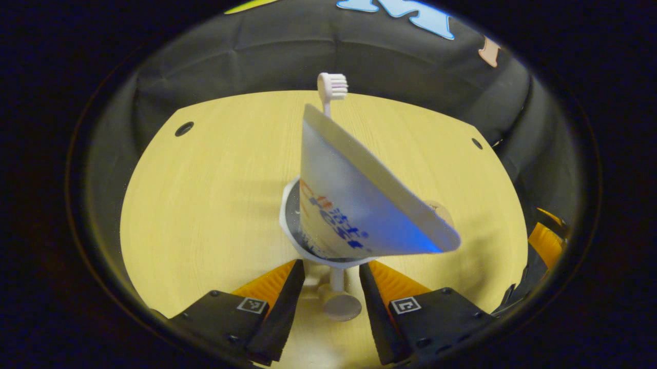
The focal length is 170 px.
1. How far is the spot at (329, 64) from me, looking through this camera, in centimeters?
35.0 cm
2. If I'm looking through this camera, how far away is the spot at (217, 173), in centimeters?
21.9 cm
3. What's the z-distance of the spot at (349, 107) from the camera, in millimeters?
345 mm
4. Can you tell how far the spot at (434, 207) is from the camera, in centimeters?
22.7 cm
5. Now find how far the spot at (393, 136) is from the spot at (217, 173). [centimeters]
33.8 cm
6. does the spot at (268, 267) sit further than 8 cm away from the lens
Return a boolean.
true
